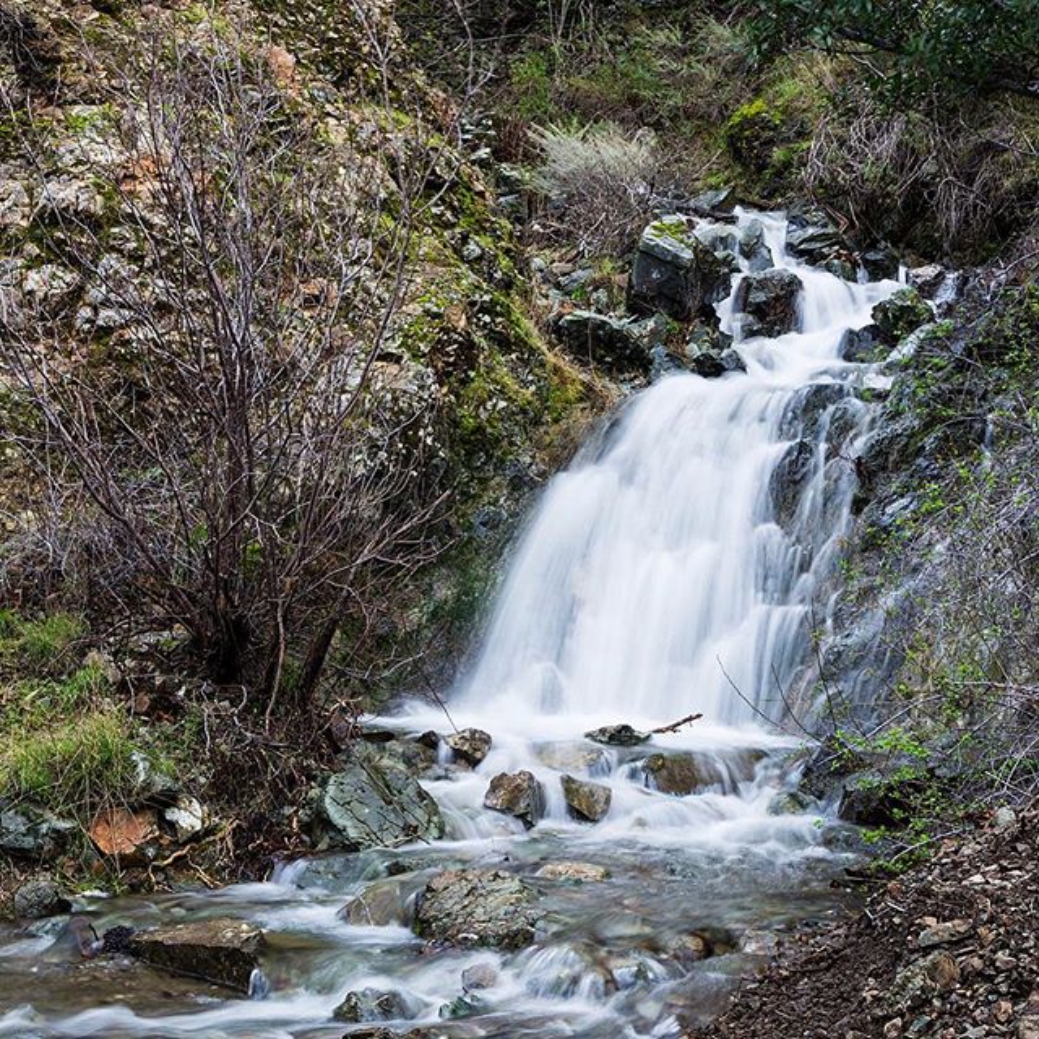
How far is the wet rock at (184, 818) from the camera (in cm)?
519.1
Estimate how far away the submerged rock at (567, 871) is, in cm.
516.8
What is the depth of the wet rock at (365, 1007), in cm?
392.6
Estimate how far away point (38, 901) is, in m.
4.594
